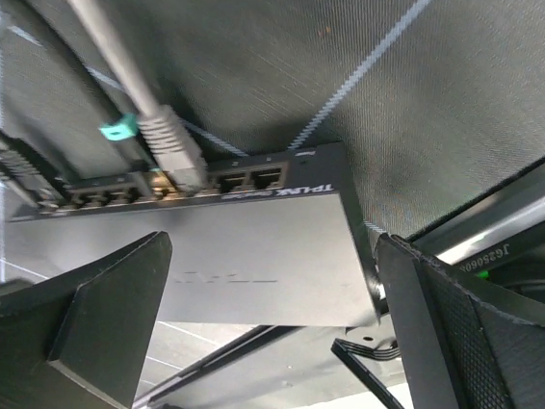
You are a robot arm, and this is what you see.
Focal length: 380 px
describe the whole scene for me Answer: A wrist or gripper camera looks down at a grey TP-Link network box with a row of ports, lying on a dark grey surface with pale lines. A grey network cable is plugged into it, and dark cables run along the left side. Two dark gripper fingers come in from the lower left and lower right, with part of another device at the right edge.
Distance between the grey connector at x=174, y=147 and the switch box at x=230, y=248 please
Answer in meters. Answer: 0.048 m.
If you stretched a string from the point at x=262, y=8 straight to the point at x=143, y=163, how long would it be? Answer in meters. Answer: 0.071 m.
Which one is closer to the lens, the grey connector at x=174, y=147 or the switch box at x=230, y=248, in this image? Answer: The grey connector.
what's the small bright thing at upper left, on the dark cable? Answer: It's a teal clip or tag on the cable.
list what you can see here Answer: A TP-Link network box, a plugged-in grey cable, dark cables, a teal clip, part of another device on the right, and two dark gripper fingers.
What is the distance between the point at x=272, y=30 and the teal clip at x=115, y=128, measured point to point? Answer in meters. Answer: 0.063 m.
